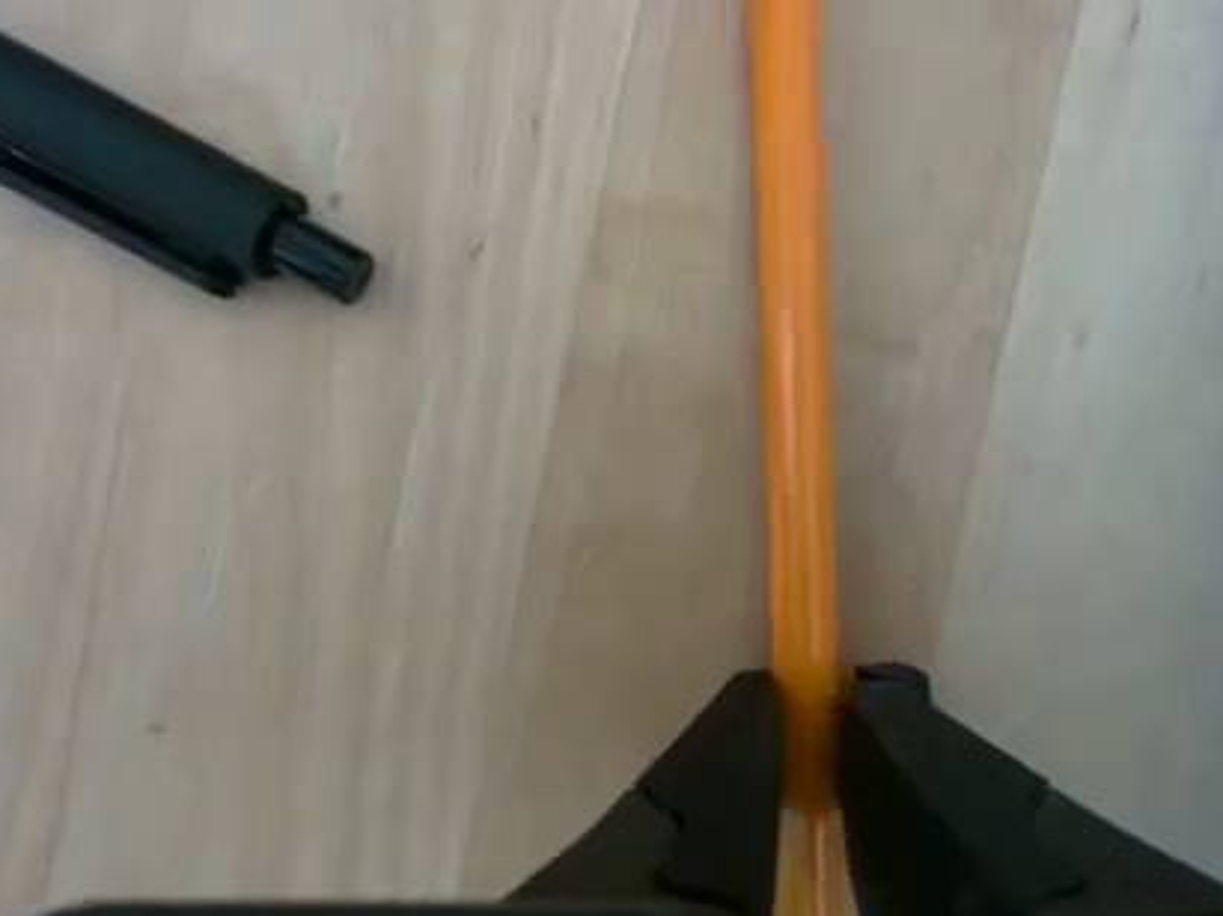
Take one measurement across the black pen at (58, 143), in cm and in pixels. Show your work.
Actual size ≈ 1.3 cm
Edge pixels: (30, 196), (91, 83)
Apparent size = √((91 − 30)² + (196 − 83)²) = 128 px
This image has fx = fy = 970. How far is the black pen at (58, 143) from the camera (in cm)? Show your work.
Depth = focal length × actual size / apparent size = 970 × 1.3 / 128 = 9.9 cm
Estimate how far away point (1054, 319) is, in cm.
10.7
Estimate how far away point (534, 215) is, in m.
0.104
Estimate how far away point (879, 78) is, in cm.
10.4
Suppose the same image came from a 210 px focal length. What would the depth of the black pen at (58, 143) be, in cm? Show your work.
Depth = focal length × actual size / apparent size = 210 × 1.3 / 128 = 2.1 cm
